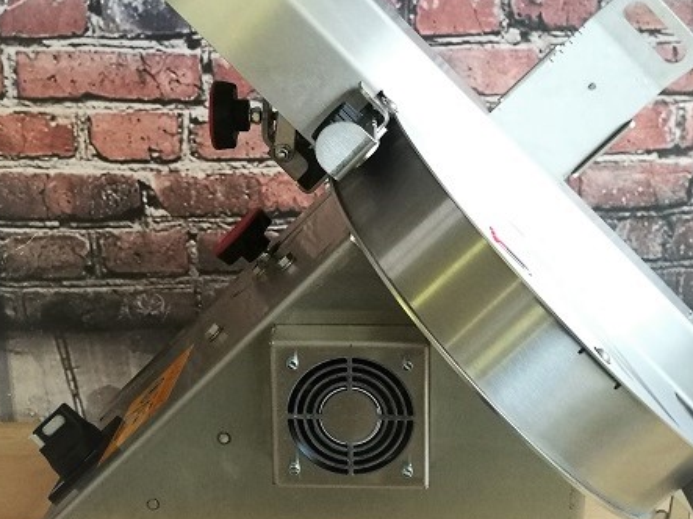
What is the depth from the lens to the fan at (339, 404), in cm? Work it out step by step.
Opposite edges: (272, 413), (428, 413)
Actual span across the line of sight ≈ 10.1 cm
Span in pixels = 428 - 272 = 156 px
Focal length ≈ 980 px
Depth = focal length × actual span / span in pixels = 980 × 10.1 / 156 = 63.4 cm
